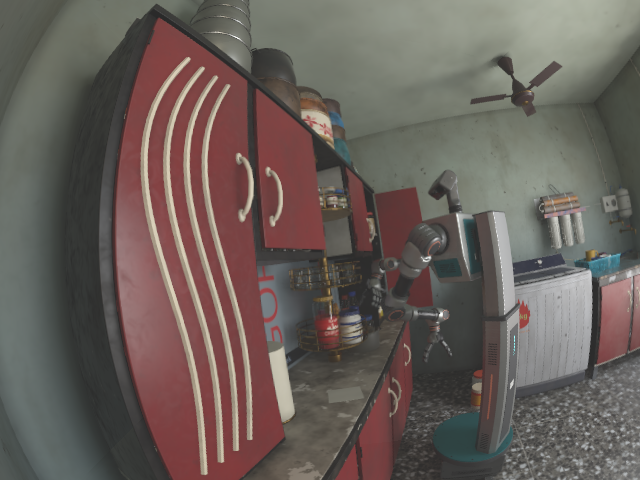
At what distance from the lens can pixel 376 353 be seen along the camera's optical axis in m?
1.198

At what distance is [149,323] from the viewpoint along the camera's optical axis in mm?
318

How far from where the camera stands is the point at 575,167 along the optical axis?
66.43 inches

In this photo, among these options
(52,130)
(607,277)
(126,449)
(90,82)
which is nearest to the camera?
(126,449)

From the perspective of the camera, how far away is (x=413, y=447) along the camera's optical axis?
120.4 centimetres

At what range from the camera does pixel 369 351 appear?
4.070 ft

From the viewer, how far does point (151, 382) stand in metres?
0.292

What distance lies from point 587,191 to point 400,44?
7.683ft

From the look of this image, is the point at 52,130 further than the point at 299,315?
No

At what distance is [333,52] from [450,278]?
4.899 ft

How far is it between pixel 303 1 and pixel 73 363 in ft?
5.569

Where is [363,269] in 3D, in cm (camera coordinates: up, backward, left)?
(-20.4, -178.9, -30.1)

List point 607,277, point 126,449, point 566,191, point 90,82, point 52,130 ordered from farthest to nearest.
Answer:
1. point 566,191
2. point 607,277
3. point 90,82
4. point 52,130
5. point 126,449

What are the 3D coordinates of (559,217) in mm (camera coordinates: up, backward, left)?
(208, -1705, -2217)

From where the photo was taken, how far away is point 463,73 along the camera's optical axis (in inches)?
61.60

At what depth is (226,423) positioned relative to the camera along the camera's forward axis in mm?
396

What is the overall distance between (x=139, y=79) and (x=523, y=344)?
2264 millimetres

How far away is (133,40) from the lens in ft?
1.073

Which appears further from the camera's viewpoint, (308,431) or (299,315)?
(299,315)

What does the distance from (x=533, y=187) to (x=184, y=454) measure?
2.937 m

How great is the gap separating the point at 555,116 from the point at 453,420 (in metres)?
2.989

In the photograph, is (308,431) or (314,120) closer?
(308,431)

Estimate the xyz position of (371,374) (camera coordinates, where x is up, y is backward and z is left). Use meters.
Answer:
(-0.547, -0.956, -0.209)
